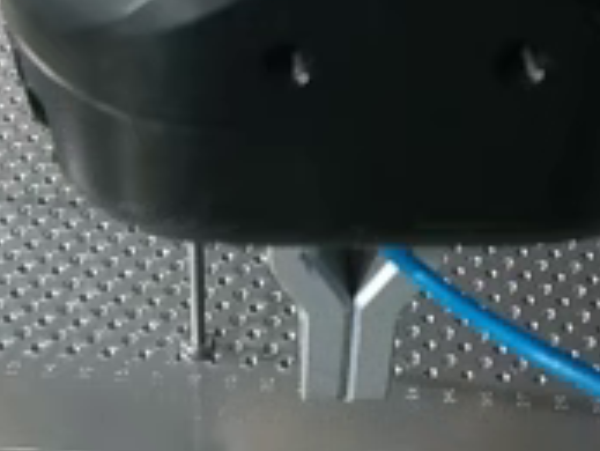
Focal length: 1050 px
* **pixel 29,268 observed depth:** 0.628 m
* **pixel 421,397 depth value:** 0.572 m
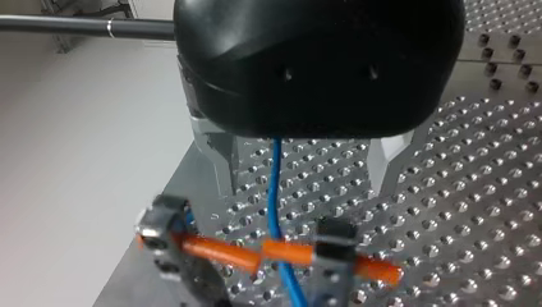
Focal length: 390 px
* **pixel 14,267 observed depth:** 1.135 m
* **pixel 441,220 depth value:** 0.257 m
